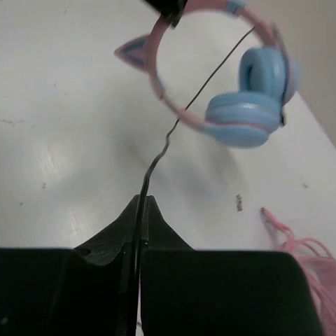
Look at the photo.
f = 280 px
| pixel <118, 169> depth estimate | 45.9 centimetres |
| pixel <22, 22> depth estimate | 50.2 centimetres |
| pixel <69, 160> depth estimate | 43.8 centimetres |
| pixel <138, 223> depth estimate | 10.1 centimetres |
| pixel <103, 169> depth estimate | 45.1 centimetres |
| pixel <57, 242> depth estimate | 39.0 centimetres |
